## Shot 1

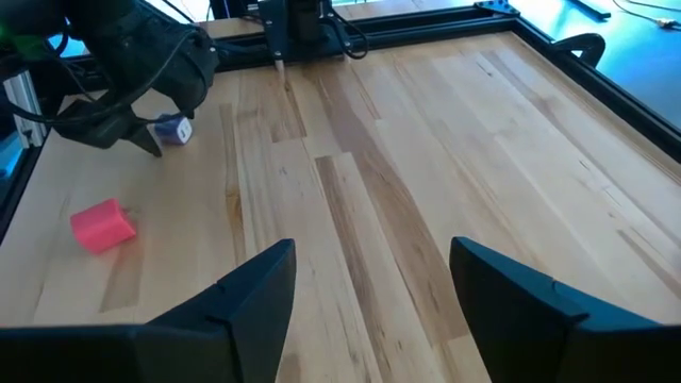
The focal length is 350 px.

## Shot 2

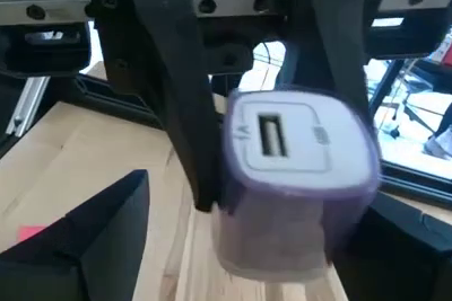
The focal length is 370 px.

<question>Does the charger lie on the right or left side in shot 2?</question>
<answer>right</answer>
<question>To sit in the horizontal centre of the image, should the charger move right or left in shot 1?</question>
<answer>right</answer>
